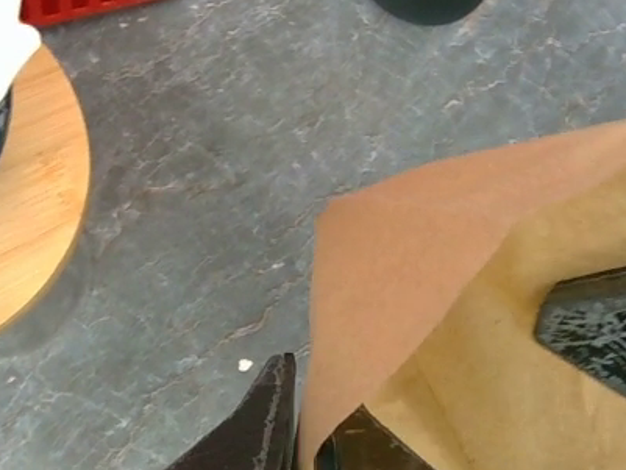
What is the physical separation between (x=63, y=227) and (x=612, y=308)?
0.151m

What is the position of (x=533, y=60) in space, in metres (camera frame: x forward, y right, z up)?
(0.429, 0.137, 0.108)

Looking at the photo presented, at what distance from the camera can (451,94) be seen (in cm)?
41.0

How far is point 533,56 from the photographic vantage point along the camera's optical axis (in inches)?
16.92

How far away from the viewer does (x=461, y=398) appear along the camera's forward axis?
0.469 ft

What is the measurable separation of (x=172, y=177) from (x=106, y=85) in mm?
60

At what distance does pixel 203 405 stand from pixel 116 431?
44 millimetres

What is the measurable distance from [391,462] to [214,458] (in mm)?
23

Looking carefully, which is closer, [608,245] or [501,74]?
[608,245]

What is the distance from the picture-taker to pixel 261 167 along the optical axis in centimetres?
37.1

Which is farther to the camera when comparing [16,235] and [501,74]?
[501,74]

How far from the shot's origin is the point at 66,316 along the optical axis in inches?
12.97

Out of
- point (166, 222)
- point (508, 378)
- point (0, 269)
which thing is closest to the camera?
point (508, 378)

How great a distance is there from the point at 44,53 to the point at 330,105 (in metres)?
0.204

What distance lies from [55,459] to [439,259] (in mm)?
275

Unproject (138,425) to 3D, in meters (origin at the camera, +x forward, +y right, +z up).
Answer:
(0.325, -0.086, -0.094)

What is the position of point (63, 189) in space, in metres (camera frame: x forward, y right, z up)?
(0.201, -0.074, 0.013)

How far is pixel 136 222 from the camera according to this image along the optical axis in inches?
13.73

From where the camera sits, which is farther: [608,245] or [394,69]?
[394,69]

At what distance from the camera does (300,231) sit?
0.368 m

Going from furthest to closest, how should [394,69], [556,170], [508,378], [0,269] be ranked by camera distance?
[394,69] > [0,269] > [508,378] > [556,170]

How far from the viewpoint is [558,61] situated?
43.4 cm

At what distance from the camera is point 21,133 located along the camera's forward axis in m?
0.202
